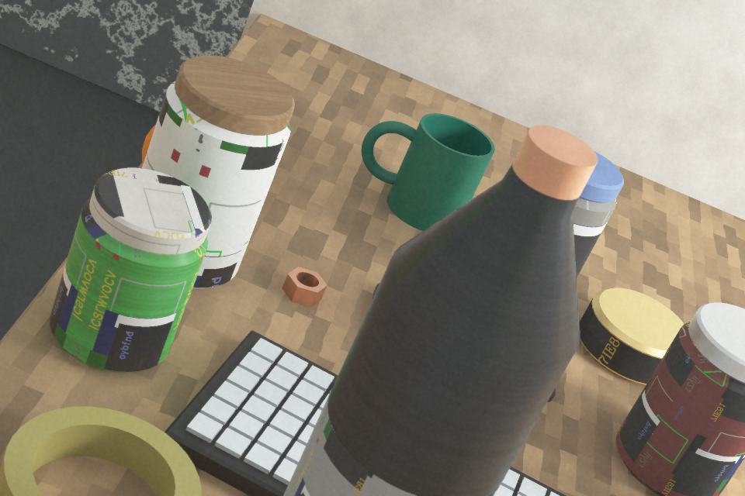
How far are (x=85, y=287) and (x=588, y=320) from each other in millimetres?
418

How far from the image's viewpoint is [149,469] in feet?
2.413

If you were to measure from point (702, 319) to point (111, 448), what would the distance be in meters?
0.391

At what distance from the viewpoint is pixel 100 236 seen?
760 mm

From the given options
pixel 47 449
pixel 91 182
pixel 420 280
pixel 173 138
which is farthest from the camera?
pixel 91 182

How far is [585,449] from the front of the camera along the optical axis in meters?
0.919

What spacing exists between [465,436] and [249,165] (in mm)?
349

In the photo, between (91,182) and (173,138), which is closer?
(173,138)

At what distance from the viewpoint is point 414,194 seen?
1.080 m

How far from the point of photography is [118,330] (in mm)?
781

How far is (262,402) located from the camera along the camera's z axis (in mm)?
806

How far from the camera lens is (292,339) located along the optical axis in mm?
900

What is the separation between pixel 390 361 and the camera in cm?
55.0

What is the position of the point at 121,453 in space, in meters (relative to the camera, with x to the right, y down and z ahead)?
(-0.140, 0.115, 0.740)

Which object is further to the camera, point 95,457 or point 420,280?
point 95,457

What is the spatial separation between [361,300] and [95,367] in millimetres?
235

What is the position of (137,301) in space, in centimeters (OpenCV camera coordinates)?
(-13.6, 3.1, 77.1)

